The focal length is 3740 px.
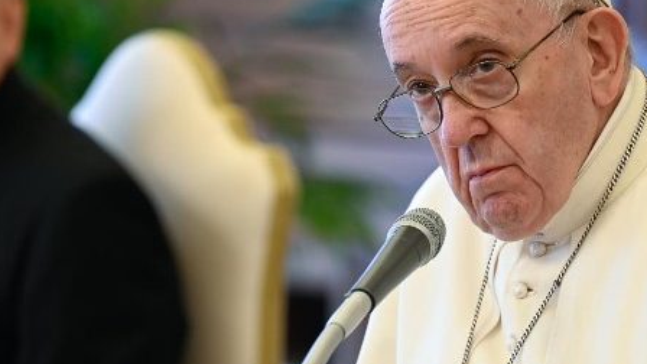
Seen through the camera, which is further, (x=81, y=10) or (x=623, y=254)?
(x=81, y=10)

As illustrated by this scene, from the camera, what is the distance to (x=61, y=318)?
620 centimetres

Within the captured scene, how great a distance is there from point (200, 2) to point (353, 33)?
1.34 meters

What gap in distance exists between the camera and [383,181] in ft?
34.2

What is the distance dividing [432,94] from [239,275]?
2.33 metres

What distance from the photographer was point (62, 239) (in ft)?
20.8

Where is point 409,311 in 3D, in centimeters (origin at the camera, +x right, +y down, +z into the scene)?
(11, 17, 479)

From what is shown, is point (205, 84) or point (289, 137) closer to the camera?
point (205, 84)

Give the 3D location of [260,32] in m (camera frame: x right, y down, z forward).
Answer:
(-0.19, -0.46, 11.44)

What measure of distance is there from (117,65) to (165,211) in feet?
2.04

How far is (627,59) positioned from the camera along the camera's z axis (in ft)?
13.9

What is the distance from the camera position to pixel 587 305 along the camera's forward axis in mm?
4252

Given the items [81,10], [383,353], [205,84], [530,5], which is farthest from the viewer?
[81,10]

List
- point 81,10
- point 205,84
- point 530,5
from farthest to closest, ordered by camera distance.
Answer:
1. point 81,10
2. point 205,84
3. point 530,5

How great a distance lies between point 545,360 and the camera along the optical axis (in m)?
4.32

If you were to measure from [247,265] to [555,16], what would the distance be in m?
2.37

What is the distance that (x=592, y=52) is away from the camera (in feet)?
13.7

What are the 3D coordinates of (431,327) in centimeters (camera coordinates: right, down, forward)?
(14, 18, 472)

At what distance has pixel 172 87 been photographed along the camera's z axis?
705cm

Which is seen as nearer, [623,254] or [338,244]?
[623,254]

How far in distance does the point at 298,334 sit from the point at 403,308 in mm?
6895

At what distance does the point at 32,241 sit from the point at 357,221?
10.9ft

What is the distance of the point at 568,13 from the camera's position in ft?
13.4
